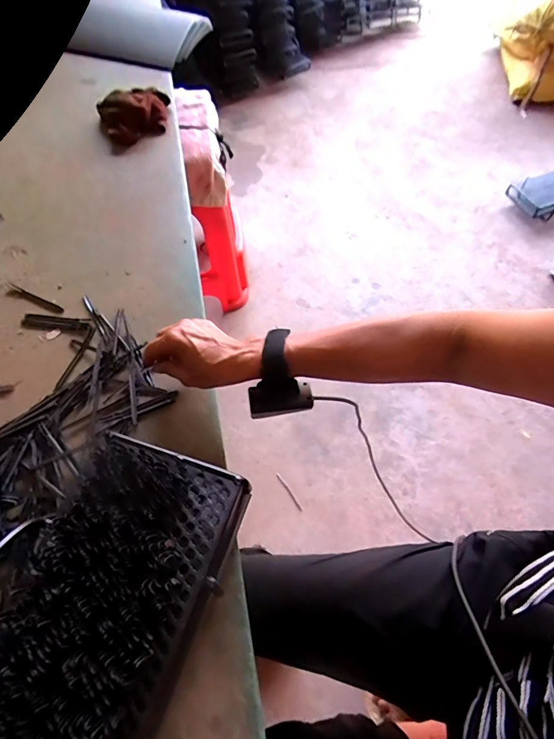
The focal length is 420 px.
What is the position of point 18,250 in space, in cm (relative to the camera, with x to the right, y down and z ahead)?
(-38.4, -17.6, 62.0)

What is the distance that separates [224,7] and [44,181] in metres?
1.172

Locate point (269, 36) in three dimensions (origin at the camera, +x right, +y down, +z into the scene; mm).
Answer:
(-27, -1209, 1519)

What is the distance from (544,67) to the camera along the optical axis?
5.072ft

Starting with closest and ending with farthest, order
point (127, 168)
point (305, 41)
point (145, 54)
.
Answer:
1. point (127, 168)
2. point (145, 54)
3. point (305, 41)

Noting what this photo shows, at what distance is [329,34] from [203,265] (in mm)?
1307

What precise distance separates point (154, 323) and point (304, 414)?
0.634m

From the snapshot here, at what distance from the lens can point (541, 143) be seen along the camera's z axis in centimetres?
163.1

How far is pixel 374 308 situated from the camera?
1.200m

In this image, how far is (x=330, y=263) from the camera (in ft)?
4.426

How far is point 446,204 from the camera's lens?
146.8 centimetres

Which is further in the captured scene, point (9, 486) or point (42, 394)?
point (42, 394)

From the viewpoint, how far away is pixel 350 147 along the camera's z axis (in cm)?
158.8

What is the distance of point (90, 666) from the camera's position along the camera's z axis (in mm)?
281

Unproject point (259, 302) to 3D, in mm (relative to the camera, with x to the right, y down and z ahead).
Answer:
(-55, -215, 1340)

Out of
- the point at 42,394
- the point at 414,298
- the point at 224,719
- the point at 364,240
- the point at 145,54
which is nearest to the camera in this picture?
the point at 224,719

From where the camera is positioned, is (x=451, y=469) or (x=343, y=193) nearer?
(x=451, y=469)

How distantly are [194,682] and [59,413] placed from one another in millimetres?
310

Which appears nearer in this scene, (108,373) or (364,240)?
(108,373)

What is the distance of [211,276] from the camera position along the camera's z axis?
1.166 m

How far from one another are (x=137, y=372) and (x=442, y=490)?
2.661 feet

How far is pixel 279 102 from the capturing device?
65.31 inches

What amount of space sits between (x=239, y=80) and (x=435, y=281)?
109.5 centimetres
